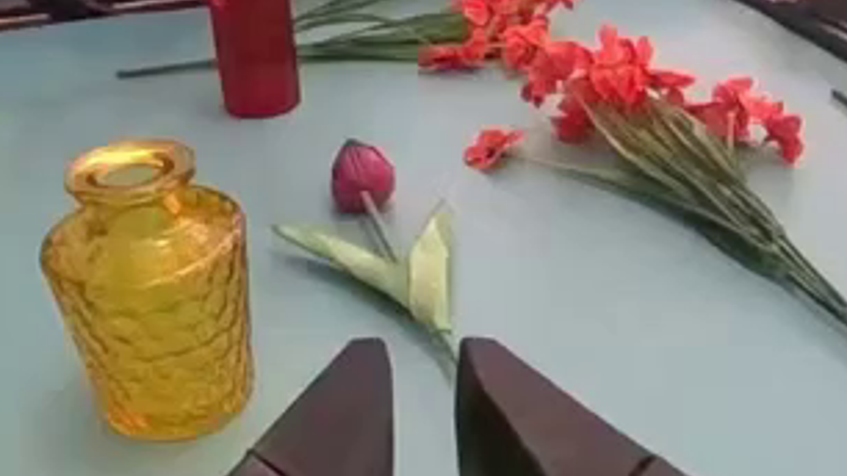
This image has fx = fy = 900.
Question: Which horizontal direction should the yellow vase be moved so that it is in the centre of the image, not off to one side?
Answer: right

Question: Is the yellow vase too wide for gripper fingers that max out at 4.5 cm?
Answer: Yes

